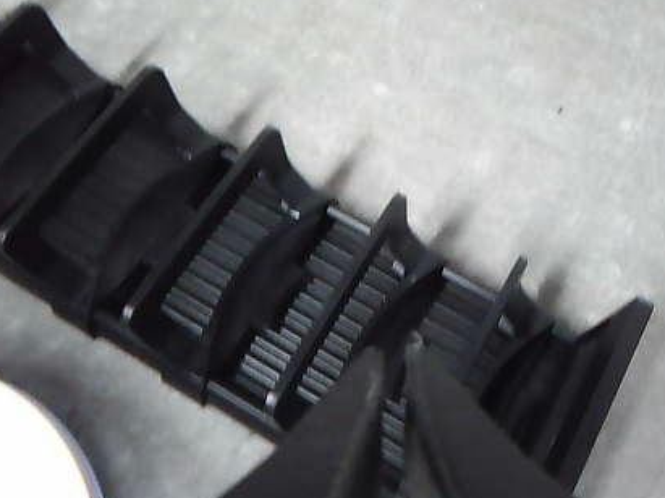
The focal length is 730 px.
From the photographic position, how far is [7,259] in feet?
1.043

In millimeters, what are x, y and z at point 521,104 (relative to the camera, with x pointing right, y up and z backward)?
(108, 83, -406)

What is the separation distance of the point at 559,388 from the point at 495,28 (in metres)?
0.224

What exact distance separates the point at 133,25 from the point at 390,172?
183 mm

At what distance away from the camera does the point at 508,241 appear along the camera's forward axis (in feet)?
1.232

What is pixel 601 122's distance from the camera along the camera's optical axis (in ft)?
1.306

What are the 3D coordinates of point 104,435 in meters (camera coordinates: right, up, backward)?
(-0.104, -0.085, -0.353)

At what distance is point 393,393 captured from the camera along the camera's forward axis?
342mm

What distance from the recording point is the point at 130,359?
0.366 m

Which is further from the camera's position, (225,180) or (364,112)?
(364,112)

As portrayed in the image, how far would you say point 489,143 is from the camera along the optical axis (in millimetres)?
398

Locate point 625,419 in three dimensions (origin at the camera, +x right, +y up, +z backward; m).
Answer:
(0.137, -0.080, -0.339)

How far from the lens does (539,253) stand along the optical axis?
0.372 meters

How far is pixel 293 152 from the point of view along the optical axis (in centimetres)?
40.4

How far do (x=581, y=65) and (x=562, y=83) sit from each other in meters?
0.018

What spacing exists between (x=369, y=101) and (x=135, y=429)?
0.688 ft

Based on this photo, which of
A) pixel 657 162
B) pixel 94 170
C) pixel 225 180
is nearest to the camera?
pixel 225 180

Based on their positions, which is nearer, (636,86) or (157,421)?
(157,421)

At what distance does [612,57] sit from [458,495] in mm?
394

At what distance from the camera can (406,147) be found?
1.311ft

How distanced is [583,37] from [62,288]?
0.316 meters

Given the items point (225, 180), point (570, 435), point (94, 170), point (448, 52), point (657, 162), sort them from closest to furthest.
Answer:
point (570, 435) → point (225, 180) → point (94, 170) → point (657, 162) → point (448, 52)

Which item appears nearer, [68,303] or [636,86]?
[68,303]
